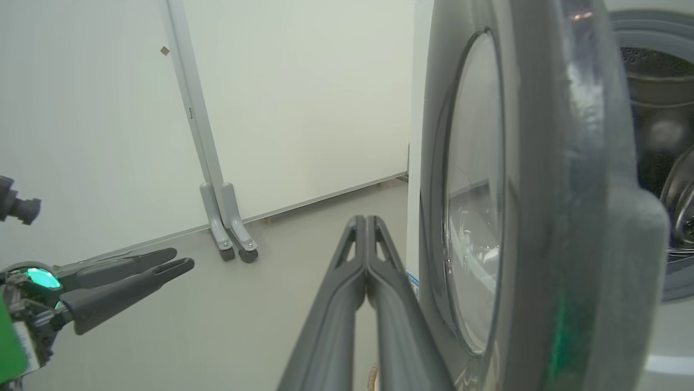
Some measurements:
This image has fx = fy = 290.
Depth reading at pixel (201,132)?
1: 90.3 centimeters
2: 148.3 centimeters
1
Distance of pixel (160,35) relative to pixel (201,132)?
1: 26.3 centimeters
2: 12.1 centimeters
1
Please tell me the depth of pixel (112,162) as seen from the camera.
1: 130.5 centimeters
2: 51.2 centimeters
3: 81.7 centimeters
3
